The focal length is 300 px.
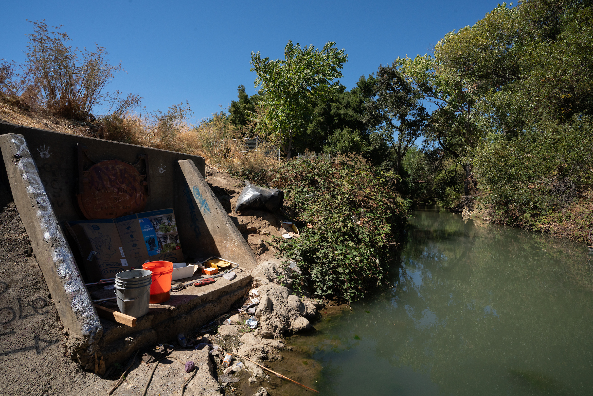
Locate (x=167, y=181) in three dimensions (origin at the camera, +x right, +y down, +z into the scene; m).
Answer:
(-2.34, -0.31, 5.43)

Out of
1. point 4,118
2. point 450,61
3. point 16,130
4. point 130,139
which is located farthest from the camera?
point 450,61

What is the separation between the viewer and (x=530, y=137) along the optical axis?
1221 cm

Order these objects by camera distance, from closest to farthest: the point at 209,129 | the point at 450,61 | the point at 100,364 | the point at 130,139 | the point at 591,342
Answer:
the point at 100,364, the point at 591,342, the point at 130,139, the point at 209,129, the point at 450,61

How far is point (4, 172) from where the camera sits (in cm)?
317

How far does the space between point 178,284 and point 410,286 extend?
4.47m

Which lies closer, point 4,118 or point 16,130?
point 16,130

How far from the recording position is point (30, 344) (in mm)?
2283

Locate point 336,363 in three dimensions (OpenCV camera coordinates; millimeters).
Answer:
(447, 1855, 3360)

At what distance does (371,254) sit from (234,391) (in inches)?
140

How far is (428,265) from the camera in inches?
305

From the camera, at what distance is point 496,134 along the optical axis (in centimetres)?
1452

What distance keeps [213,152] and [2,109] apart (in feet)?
15.2

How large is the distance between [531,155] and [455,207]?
1079 centimetres

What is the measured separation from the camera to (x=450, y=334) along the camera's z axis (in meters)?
4.24

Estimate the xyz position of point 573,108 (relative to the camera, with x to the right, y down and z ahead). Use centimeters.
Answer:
(1071, -346, 1163)

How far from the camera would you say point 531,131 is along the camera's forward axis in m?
12.1

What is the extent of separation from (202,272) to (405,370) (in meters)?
3.09

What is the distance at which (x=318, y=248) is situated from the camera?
5.39m

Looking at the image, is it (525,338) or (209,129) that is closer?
(525,338)

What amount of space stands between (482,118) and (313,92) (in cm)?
943

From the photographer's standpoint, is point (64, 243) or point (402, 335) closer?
point (64, 243)

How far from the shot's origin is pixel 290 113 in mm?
12181
